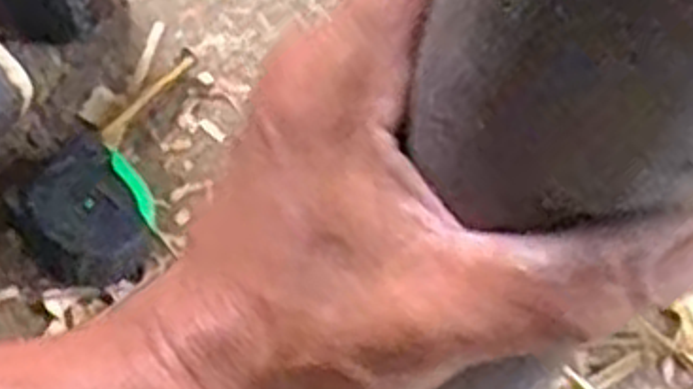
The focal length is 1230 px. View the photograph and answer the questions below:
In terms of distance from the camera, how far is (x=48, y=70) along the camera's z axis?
0.80 m

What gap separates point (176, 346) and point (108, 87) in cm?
55.1

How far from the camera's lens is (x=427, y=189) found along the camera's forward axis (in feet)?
0.89

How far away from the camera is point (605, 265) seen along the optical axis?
0.25 m

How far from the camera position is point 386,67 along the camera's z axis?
27.2 cm

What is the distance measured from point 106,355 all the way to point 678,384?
1.771 feet

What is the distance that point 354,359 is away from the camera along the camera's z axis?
279mm

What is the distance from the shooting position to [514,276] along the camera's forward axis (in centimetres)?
25.7

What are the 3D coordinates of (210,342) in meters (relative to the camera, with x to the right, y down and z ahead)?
(-0.033, 0.036, 0.295)

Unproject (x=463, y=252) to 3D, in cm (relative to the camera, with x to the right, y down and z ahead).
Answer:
(2.4, 1.2, 26.5)

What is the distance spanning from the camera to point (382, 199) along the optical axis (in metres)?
0.27

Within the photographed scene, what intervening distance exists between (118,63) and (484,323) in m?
0.60

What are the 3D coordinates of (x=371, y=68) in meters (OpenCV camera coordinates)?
(0.005, -0.027, 0.273)

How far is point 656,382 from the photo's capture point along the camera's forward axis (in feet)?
2.50

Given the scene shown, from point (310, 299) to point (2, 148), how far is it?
0.51 metres

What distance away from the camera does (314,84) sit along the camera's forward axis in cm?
27.7
